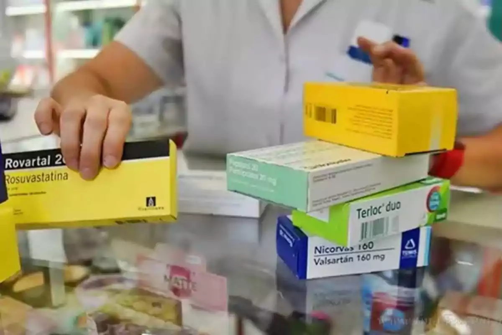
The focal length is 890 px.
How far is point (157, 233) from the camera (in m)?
0.726
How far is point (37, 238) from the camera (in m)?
0.695
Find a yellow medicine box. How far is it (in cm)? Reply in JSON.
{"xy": [93, 197], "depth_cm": 66.0}
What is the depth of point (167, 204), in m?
0.650
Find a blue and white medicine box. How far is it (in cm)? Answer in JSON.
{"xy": [349, 258], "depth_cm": 64.8}
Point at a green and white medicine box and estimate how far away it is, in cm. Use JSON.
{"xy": [318, 173], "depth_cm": 58.5}
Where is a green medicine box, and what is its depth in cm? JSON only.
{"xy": [380, 213], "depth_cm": 62.1}
